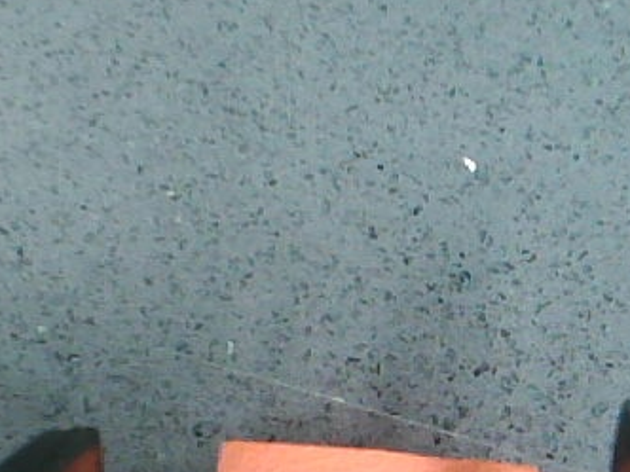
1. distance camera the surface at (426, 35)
0.288 m
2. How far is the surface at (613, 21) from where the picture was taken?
0.287 m
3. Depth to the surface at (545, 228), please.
0.259 m
